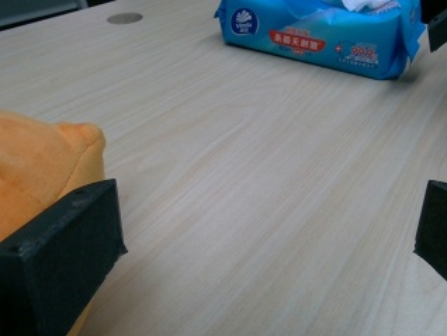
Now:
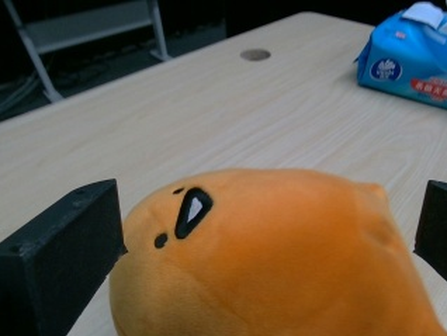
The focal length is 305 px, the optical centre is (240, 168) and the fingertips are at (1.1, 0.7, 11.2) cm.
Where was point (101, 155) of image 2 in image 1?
out of view
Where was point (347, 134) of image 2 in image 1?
[190, 92]
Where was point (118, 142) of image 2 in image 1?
out of view
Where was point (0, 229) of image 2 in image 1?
out of view
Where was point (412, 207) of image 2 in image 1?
[231, 165]
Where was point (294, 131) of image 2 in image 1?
[130, 93]
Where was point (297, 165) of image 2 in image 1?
[115, 128]
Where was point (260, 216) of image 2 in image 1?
out of view
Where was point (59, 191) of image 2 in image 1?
out of view
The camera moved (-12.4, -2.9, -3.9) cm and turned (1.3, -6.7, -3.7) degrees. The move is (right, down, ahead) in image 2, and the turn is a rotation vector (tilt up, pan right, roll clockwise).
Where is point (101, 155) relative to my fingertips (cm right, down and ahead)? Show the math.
Same point in image 1: out of view, so can't triangulate
Depth ≈ 31.6 cm
Right of the camera = (x - centre x) × depth / focal length = (101 - 240) × 31.6 / 305 = -14.4 cm
Down from the camera = (y - centre y) × depth / focal length = (155 - 168) × 31.6 / 305 = -1.3 cm
Offset = (right, down, depth) - fingertips = (-14.4, -1.3, 31.6) - (1.1, 0.7, 11.2) = (-15.5, -2.0, 20.4) cm
Would the fingertips close on that exact spot? no
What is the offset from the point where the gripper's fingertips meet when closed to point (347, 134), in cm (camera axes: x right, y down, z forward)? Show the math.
Same point in image 1: (190, 92)
Lens distortion: small
Corrected for the turn = (190, 92) rotated by (-1.3, 6.7, 3.7) degrees = (231, 98)
Parallax in x = 231 - 347 = -116 px
Pixels from centre = 231 - 240 = -9 px
Depth = (focal length × move right - pixels from centre × move ahead) / parallax = (305 × (-12.4) - (-9) × (-3.9)) / (-116) = (-3782 - 35.1) / (-116) = -3817.1 / (-116) = 32.9 cm
Right of the camera = (x - centre x) × depth / focal length = (347 - 240) × 32.9 / 305 = 11.5 cm
Down from the camera = (y - centre y) × depth / focal length = (134 - 168) × 32.9 / 305 = -3.7 cm
Offset = (right, down, depth) - fingertips = (11.5, -3.7, 32.9) - (1.1, 0.7, 11.2) = (10.4, -4.4, 21.7) cm
Would the fingertips close on that exact spot? no
